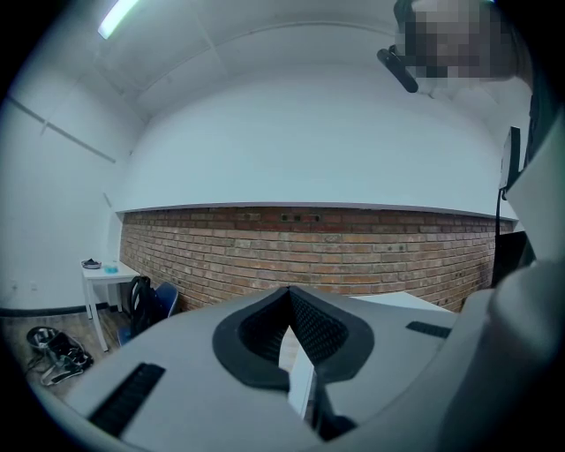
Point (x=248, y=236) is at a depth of 85.4 cm.
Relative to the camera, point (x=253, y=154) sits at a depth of 79.6 cm.
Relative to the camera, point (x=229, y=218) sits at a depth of 90.3 cm.
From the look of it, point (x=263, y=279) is 78.4 cm from the camera.
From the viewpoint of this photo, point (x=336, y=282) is 71.1 cm away.
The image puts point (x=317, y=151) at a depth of 72.8 cm.
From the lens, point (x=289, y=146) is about 76.5 cm away.
